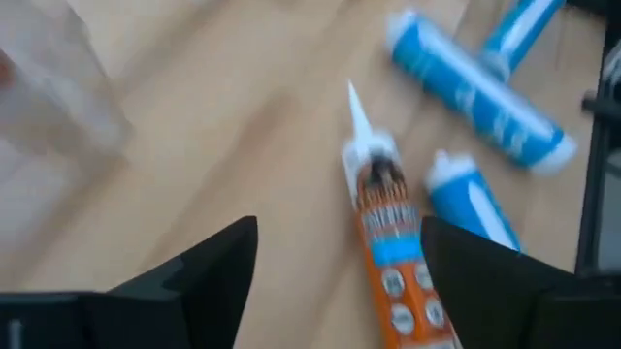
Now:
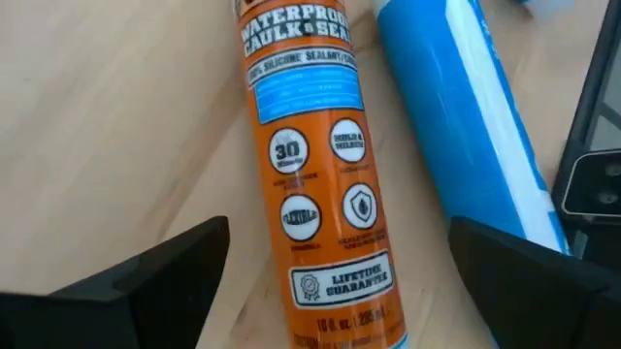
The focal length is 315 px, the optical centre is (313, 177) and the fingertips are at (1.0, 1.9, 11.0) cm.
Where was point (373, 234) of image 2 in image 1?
[443, 331]
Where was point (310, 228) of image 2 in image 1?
[409, 327]
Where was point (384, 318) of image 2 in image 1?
out of view
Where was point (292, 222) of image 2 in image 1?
[398, 322]
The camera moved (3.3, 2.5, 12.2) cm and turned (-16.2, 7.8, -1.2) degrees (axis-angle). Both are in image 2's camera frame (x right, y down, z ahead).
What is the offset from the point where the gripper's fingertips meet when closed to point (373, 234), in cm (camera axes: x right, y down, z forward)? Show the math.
In image 1: (443, 331)
Lens distortion: small, but the point shifts too little to triangulate reliably
Estimated depth ≈ 11.6 cm
Right of the camera = (x - centre x) × depth / focal length = (373 - 313) × 11.6 / 315 = 2.2 cm
Down from the camera = (y - centre y) × depth / focal length = (234 - 177) × 11.6 / 315 = 2.1 cm
Offset = (right, down, depth) - fingertips = (2.2, 2.1, 11.6) - (1.0, 1.9, 11.0) = (1.2, 0.2, 0.6) cm
Between the fingers? maybe
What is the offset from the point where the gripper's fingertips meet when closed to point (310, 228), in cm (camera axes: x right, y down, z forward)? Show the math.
In image 1: (409, 327)
Lens distortion: small
Corrected for the turn = (409, 327) rotated by (16.2, -7.8, 1.2) degrees = (356, 227)
Shift in x = 356 - 310 = 46 px
Pixels from centre = 356 - 313 = 43 px
Depth = (focal length × move right - pixels from centre × move ahead) / shift = (315 × 3.3 - 43 × 12.2) / 46 = (1039.5 - 524.6) / 46 = 514.9 / 46 = 11.2 cm
Right of the camera = (x - centre x) × depth / focal length = (310 - 313) × 11.2 / 315 = -0.1 cm
Down from the camera = (y - centre y) × depth / focal length = (228 - 177) × 11.2 / 315 = 1.8 cm
Offset = (right, down, depth) - fingertips = (-0.1, 1.8, 11.2) - (1.0, 1.9, 11.0) = (-1.1, -0.1, 0.2) cm
Between the fingers? yes
